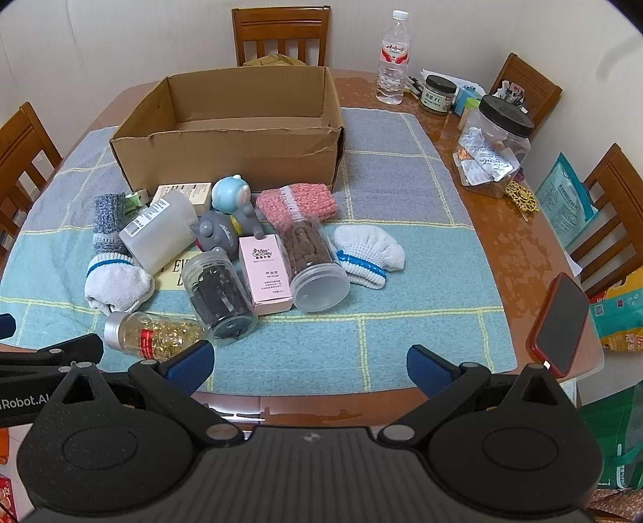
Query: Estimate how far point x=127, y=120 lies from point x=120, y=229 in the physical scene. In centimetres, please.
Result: 18.1
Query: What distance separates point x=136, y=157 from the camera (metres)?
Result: 0.321
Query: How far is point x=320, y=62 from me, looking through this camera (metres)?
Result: 1.004
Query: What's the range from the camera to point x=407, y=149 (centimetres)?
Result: 44.4
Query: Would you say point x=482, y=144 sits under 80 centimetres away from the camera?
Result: Yes.
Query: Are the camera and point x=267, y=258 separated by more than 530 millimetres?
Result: No.
